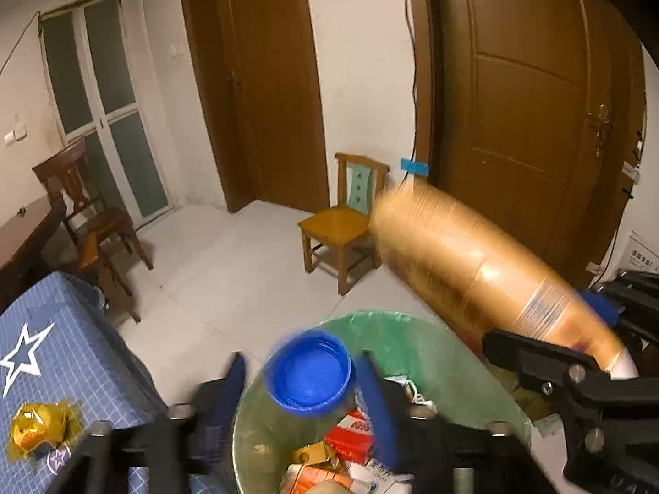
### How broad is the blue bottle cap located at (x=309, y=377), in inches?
1.5 in, roughly.

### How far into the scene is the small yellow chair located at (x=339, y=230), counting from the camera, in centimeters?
The small yellow chair located at (x=339, y=230) sits about 115.0 cm away.

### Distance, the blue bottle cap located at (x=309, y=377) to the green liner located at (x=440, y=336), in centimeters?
Around 18.1 cm.

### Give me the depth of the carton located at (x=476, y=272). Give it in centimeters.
Around 10.0 cm.

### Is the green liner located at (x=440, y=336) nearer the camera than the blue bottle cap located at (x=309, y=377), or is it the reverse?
The blue bottle cap is the nearer one.

